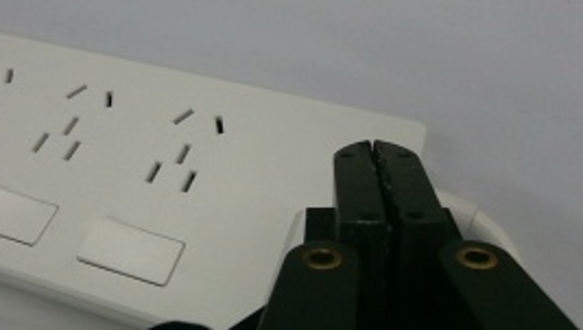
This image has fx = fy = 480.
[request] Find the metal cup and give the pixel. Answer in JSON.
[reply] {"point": null}
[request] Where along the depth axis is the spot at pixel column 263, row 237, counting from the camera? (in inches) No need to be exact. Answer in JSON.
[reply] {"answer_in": 6}
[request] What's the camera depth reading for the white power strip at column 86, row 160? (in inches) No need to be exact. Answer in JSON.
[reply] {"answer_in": 6}
